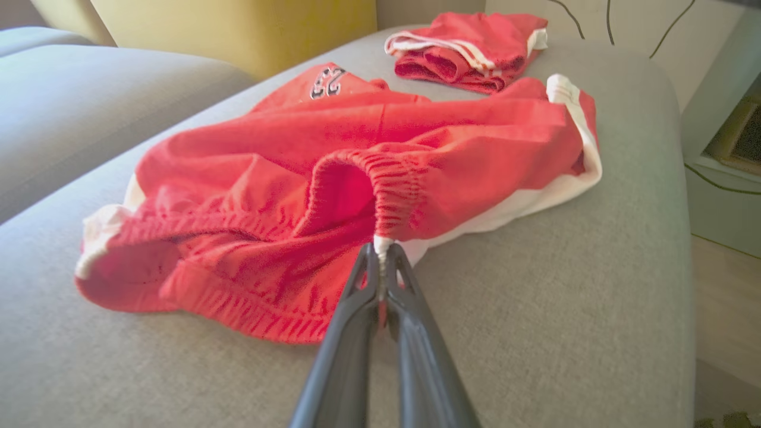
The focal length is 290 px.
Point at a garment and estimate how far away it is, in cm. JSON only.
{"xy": [334, 129], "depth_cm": 18.4}
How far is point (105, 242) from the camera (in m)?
0.130
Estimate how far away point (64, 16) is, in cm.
120.6
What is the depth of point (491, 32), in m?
0.328
